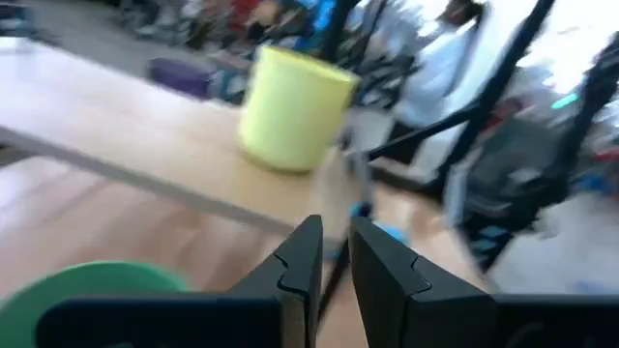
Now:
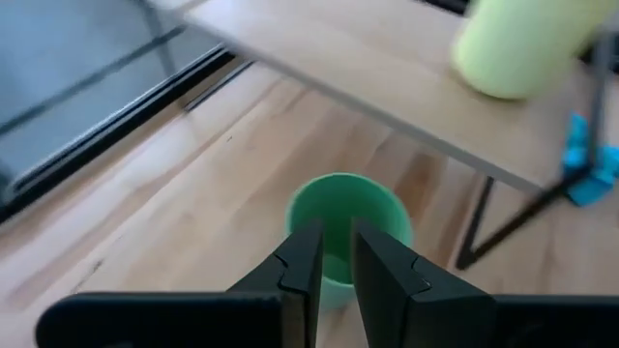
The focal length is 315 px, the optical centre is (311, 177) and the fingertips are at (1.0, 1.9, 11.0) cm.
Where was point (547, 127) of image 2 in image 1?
[333, 193]
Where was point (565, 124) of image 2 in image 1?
[343, 193]
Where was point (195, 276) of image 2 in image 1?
out of view
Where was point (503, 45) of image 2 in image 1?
[280, 120]
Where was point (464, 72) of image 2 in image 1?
[256, 150]
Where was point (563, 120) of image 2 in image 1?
[341, 189]
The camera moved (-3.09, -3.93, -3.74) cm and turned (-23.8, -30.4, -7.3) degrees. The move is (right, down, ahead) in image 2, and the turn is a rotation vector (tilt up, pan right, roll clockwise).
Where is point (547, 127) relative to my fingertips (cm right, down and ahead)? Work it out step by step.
Match in image 1: (333, 193)
Lens distortion: small
Without the rotation = (333, 193) rotated by (23.8, 30.4, 7.3) degrees = (546, 59)
Parallax in y = 59 − 127 = -68 px
Pixels from centre = 59 − 177 = -118 px
Depth = (focal length × move down − pixels from centre × move ahead) ÷ parallax = (315 × (-3.93) − (-118) × (-3.74)) ÷ (-68) = (-1237.95 − 441.32) ÷ (-68) = -1679.27 ÷ (-68) = 24.7 cm
Right of the camera ≈ 18.8 cm
Down from the camera ≈ -4.0 cm
From the fingertips = (right, down, depth) − fingertips = (18.8, -4.0, 24.7) − (1.0, 1.9, 11.0) = (17.8, -5.9, 13.7) cm
Between the fingers? no
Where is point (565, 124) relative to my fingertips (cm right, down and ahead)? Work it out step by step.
Match in image 1: (343, 193)
Lens distortion: small
Without the rotation = (343, 193) rotated by (23.8, 30.4, 7.3) degrees = (562, 59)
Parallax in y = 59 − 124 = -65 px
Pixels from centre = 59 − 177 = -118 px
Depth = (focal length × move down − pixels from centre × move ahead) ÷ parallax = (315 × (-3.93) − (-118) × (-3.74)) ÷ (-65) = (-1237.95 − 441.32) ÷ (-65) = -1679.27 ÷ (-65) = 25.8 cm
Right of the camera ≈ 21.1 cm
Down from the camera ≈ -4.4 cm
From the fingertips = (right, down, depth) − fingertips = (21.1, -4.4, 25.8) − (1.0, 1.9, 11.0) = (20.1, -6.3, 14.8) cm
Between the fingers? no
